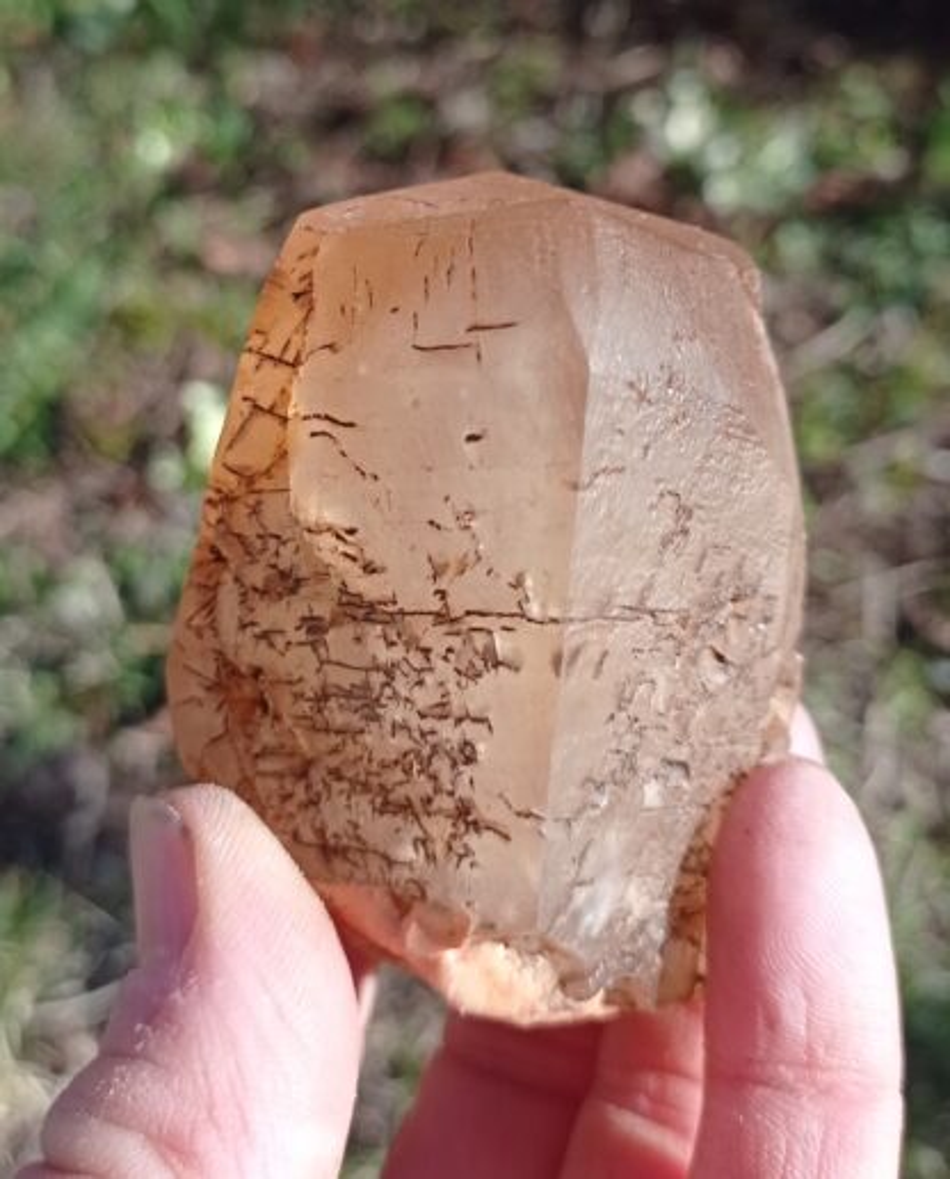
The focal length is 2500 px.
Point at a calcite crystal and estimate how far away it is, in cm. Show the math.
Location: (498, 581)
Opposite edges: (492, 177), (505, 1013)
Size in pixels = sqrt((505 - 492)**2 + (1013 - 177)**2) = 836 px
Real size ~ 7.6 cm
Distance from the camera = focal length * real size / size in pixels = 2500 * 7.6 / 836 = 22.7 cm
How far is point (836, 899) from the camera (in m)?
0.25
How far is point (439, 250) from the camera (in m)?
0.23
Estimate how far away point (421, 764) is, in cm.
22.5
